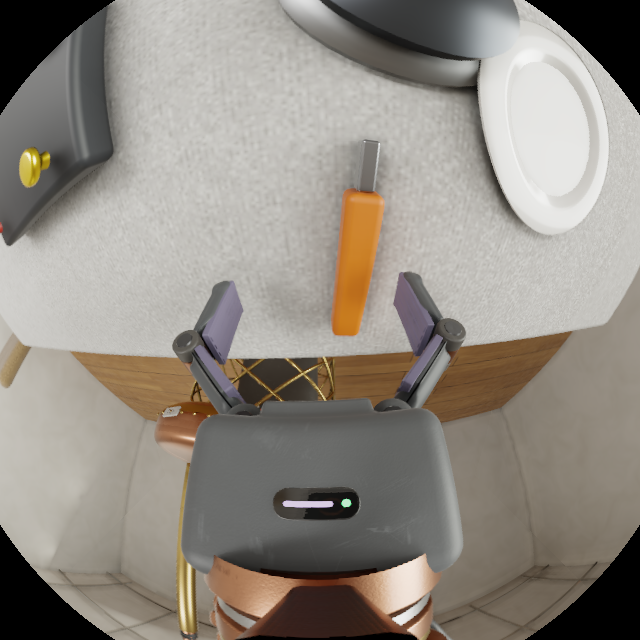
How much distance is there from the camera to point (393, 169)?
0.110 m

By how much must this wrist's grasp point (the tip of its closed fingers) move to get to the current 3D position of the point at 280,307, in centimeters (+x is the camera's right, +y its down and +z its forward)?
(-3.0, 0.7, 5.0)

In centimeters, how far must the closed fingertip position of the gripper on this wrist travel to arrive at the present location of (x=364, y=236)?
4.2

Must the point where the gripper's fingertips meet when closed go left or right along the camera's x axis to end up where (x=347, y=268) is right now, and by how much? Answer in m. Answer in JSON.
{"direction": "right", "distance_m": 0.019}

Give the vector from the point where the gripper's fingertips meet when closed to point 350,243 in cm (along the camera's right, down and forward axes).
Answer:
(1.9, -2.5, -1.2)

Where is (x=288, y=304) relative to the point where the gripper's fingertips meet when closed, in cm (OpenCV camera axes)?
(-2.4, 0.5, 4.8)

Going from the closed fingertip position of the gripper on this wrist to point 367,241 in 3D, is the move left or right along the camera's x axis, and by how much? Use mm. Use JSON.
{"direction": "right", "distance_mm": 29}

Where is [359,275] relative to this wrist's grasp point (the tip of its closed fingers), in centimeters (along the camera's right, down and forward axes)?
(2.6, -1.0, 0.4)

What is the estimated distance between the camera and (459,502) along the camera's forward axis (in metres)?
1.941

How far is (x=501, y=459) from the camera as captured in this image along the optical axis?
221.1cm

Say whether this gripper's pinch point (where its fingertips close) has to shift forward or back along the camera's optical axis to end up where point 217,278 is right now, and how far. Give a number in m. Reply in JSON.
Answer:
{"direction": "forward", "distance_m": 0.028}

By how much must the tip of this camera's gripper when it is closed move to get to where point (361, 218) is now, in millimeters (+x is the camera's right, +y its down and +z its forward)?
(24, -36, -23)

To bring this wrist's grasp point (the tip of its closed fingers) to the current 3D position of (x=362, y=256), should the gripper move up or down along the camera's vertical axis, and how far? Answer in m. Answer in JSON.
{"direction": "up", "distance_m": 0.020}

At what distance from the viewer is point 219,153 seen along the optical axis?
0.100 meters

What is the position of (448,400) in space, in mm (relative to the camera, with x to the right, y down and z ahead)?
(1476, 925, 2234)

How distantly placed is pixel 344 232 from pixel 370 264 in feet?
0.086

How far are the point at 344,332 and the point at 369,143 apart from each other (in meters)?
0.131

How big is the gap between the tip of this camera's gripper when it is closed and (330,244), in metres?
0.036

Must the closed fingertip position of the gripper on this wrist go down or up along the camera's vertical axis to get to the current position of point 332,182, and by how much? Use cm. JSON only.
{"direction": "up", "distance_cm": 6.3}

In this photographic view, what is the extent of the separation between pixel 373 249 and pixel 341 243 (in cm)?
1.9
